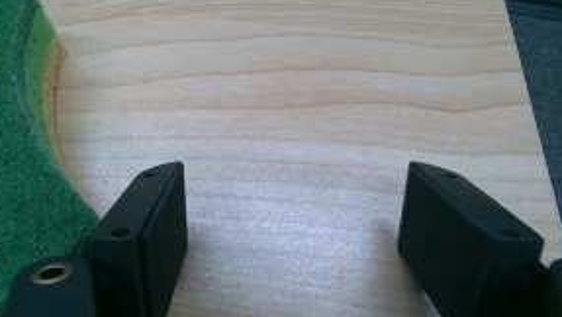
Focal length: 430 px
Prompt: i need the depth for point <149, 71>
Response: roughly 13.9cm

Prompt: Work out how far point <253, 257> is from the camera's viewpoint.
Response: roughly 10.8cm

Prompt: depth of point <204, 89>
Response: roughly 13.6cm

